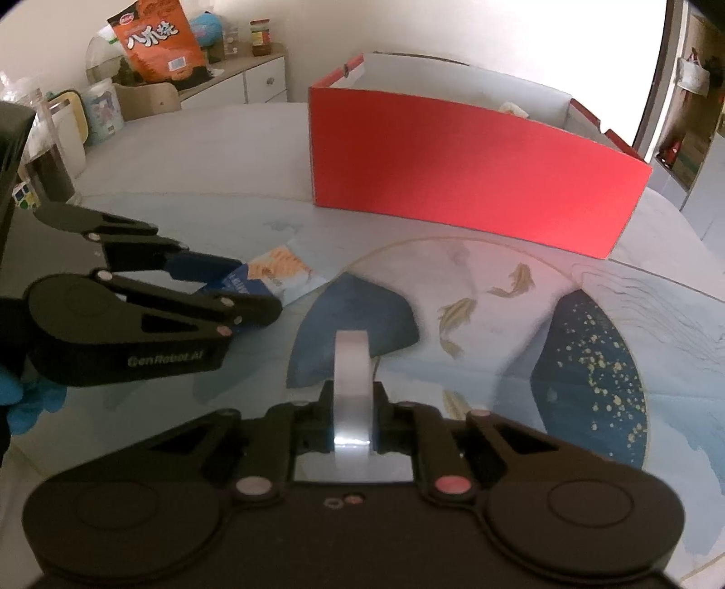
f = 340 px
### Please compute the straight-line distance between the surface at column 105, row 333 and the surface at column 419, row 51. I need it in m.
1.162 metres

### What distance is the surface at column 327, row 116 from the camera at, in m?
0.213 metres

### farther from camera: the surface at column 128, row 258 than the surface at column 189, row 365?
yes

